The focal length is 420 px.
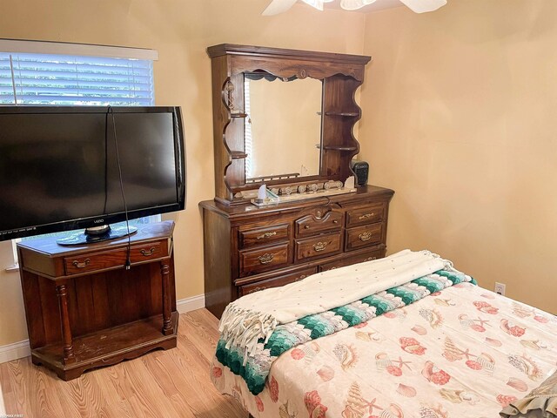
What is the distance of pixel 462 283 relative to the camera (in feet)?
7.77

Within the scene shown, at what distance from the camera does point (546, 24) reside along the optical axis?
2611 millimetres

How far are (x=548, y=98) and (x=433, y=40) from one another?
0.99 metres

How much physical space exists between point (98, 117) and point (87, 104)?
1.02 feet

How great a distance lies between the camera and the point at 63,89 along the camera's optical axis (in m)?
2.60

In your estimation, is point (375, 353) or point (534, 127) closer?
point (375, 353)

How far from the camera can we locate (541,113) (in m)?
2.70

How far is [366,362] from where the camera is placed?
1.64 m

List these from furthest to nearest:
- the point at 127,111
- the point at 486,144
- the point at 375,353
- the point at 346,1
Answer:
the point at 486,144
the point at 127,111
the point at 346,1
the point at 375,353

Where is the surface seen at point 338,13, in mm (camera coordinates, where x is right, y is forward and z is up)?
(510, 3602, 1672)

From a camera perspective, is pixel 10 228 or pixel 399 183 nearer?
pixel 10 228

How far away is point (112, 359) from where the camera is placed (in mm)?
2609

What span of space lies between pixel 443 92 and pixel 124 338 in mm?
2912

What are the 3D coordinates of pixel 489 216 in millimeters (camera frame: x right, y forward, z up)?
(1532, 3055, -54)

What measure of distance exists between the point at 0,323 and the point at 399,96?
3.36m

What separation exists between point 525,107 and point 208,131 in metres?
2.19

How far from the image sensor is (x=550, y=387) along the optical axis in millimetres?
1266

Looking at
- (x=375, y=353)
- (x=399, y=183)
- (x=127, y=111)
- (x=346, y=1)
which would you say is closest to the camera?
(x=375, y=353)

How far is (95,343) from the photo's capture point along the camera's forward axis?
2.72m

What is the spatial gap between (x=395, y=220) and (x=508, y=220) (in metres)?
1.02

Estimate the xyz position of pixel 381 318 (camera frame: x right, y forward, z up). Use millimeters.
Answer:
(485, 1979, -514)

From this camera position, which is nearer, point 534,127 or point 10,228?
point 10,228

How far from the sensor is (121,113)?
8.29 ft
